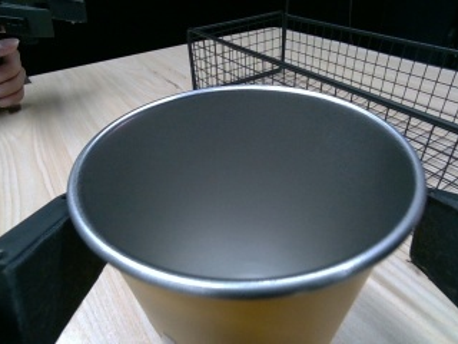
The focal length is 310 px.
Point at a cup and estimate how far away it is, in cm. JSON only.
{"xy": [246, 189], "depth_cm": 12.7}
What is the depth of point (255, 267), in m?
0.134
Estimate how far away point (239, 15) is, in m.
1.196
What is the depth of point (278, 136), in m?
0.118
